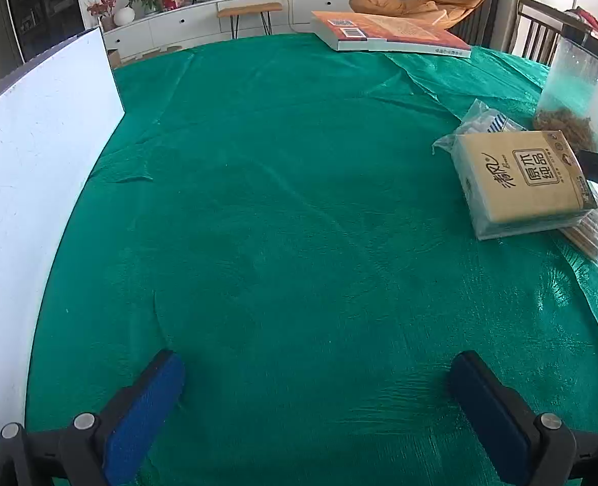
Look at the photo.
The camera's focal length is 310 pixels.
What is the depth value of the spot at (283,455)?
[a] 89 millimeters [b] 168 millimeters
a
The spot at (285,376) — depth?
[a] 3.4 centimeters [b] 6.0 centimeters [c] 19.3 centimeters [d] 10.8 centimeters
d
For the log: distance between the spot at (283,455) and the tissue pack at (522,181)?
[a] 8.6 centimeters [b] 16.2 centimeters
b
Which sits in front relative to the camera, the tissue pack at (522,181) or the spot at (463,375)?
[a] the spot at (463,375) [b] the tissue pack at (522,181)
a
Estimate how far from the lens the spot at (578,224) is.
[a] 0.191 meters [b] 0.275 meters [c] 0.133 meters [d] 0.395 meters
c
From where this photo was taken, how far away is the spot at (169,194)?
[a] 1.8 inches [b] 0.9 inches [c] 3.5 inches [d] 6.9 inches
d
